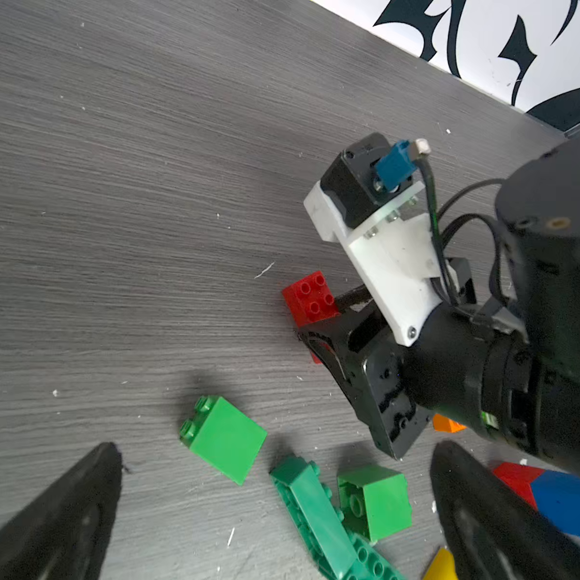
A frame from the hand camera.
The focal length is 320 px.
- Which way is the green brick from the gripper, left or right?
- left
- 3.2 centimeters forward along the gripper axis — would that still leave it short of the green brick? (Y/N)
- Y
